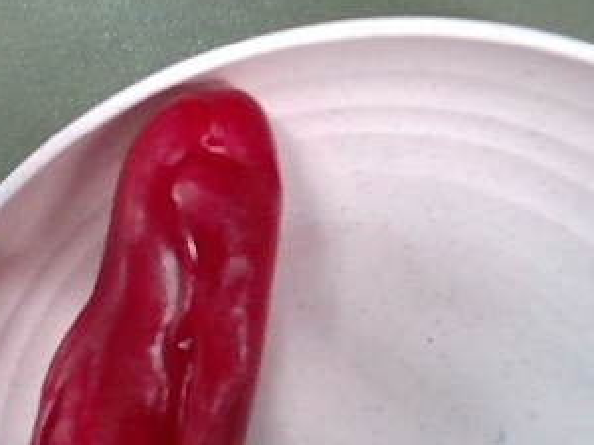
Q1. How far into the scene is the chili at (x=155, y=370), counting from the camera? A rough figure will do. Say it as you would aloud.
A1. five inches

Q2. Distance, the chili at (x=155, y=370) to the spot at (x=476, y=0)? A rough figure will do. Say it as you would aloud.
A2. four inches

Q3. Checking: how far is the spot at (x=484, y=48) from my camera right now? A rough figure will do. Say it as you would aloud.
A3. five inches

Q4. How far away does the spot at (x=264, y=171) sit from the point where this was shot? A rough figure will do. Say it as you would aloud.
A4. five inches

